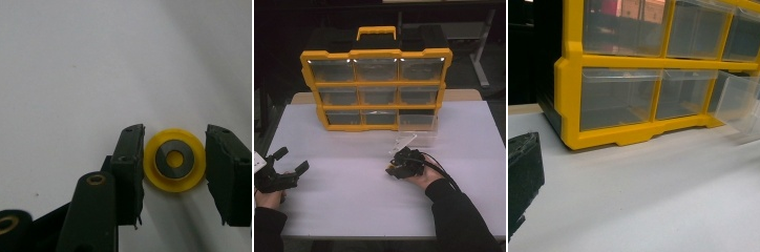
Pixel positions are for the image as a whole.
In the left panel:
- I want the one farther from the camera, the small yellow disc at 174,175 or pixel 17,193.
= pixel 17,193
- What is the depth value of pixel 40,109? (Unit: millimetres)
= 131
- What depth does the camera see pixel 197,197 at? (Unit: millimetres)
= 98
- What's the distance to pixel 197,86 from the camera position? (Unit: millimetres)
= 126
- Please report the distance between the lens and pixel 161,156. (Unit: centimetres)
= 9.0
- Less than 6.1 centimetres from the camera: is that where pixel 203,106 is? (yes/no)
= No
